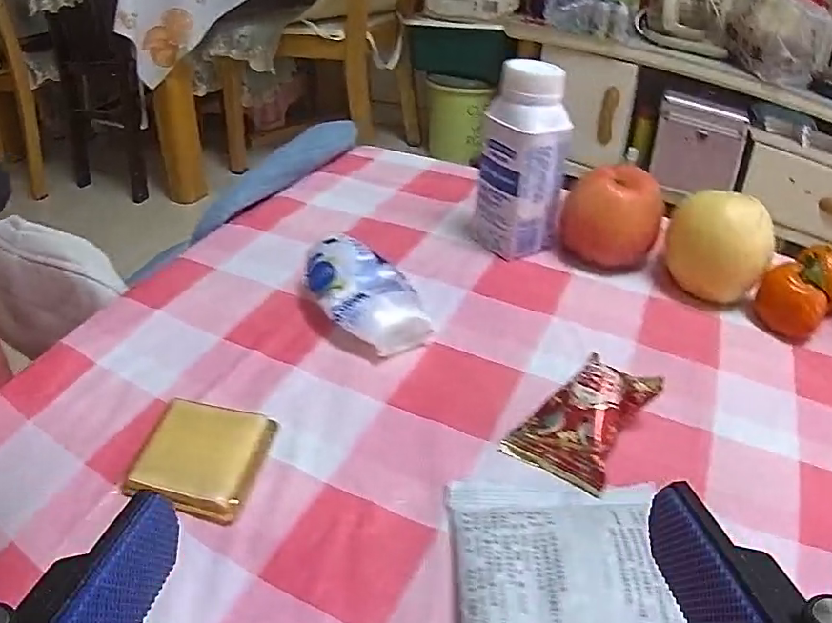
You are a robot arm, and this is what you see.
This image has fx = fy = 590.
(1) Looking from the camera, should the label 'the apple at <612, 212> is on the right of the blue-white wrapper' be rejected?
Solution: No.
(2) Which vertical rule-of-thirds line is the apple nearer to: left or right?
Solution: Right.
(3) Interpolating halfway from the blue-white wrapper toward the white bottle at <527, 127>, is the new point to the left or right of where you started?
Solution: Right.
